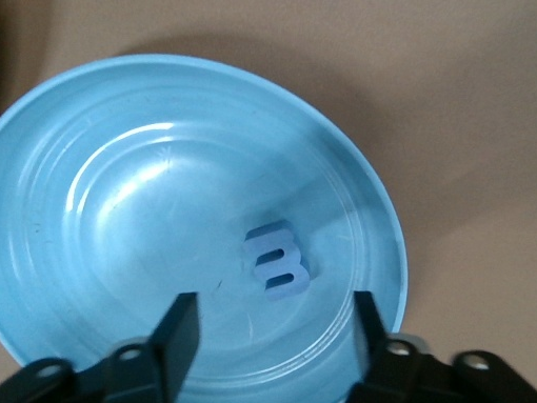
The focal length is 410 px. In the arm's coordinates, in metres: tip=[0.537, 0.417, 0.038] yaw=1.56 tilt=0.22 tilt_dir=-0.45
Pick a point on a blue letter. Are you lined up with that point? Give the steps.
Blue letter: at (275, 262)
Where the gripper would land: (283, 267)
Gap right in the image ≈ -0.004 m
Gap up in the image ≈ 0.002 m
Image right, in the arm's axes = (cos(yaw), sin(yaw)) = (cos(1.56), sin(1.56)) = (0.011, 1.000)
Image up, in the arm's axes = (-sin(yaw), cos(yaw)) = (-1.000, 0.011)
Move = gap right × image right + gap up × image up = -0.004 × (0.011, 1.000) + 0.002 × (-1.000, 0.011) = (-0.002, -0.004) m
Goal = tip + move = (0.537, 0.417) + (-0.002, -0.004) = (0.535, 0.413) m
Distance to move = √((-0.002)² + (-0.004)²) = 0.004 m
Lined up (within 0.02 m)? 0.004 < 0.02, so yes
